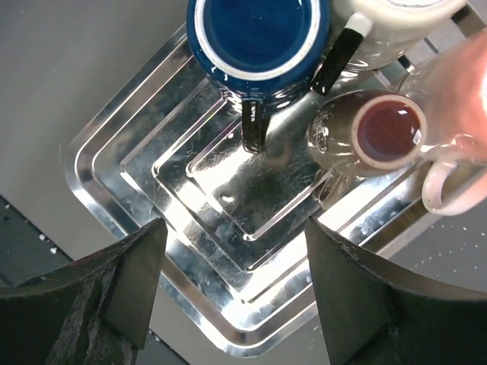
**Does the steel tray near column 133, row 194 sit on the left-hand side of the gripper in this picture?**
yep

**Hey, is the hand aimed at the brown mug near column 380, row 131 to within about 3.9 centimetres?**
nope

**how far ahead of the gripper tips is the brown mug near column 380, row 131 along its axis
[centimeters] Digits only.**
4.8

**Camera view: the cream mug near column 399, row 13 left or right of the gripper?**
right

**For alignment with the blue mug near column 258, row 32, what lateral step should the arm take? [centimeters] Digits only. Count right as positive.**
1.2

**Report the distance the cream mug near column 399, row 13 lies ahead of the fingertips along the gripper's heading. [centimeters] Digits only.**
9.1

